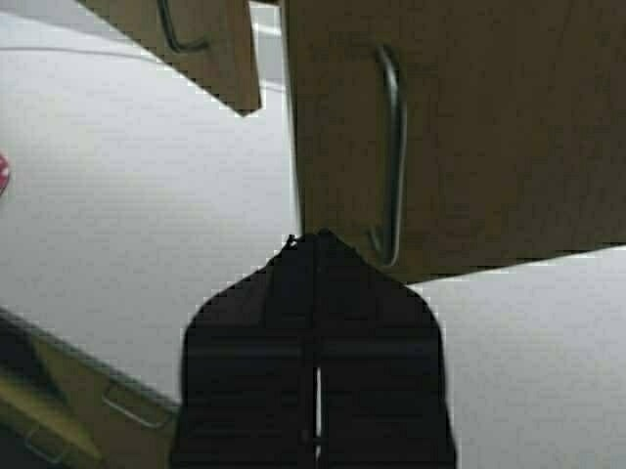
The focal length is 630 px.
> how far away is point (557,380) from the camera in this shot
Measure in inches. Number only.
24.0
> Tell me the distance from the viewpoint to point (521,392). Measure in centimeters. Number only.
60.2
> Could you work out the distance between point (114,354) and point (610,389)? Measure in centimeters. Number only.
49.6
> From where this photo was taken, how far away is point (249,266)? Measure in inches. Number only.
28.5
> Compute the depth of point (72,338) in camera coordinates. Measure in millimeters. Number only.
663
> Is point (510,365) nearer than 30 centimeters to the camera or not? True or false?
false
